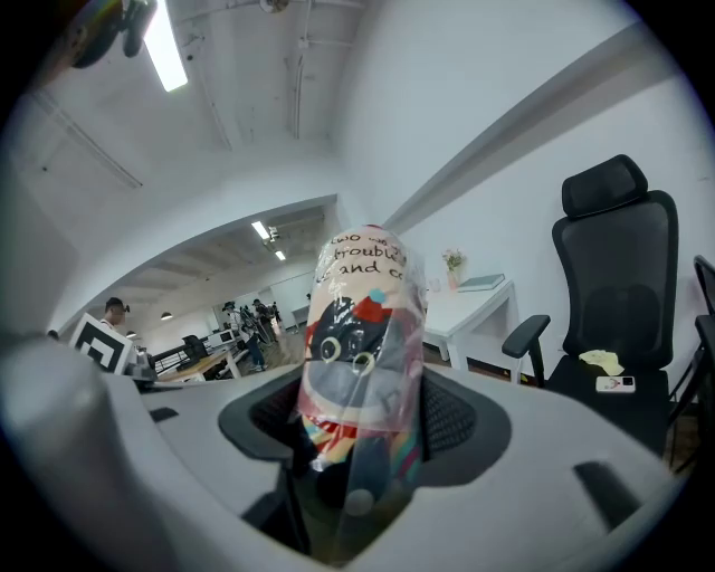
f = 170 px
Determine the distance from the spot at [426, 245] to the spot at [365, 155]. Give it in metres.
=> about 1.019 metres
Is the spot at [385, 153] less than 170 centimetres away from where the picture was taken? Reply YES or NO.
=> YES
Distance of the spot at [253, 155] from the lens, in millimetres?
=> about 1593 millimetres
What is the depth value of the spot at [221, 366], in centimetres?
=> about 252.6 centimetres
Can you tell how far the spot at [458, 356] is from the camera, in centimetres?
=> about 58.7 centimetres
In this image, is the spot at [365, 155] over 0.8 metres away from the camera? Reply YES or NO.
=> YES
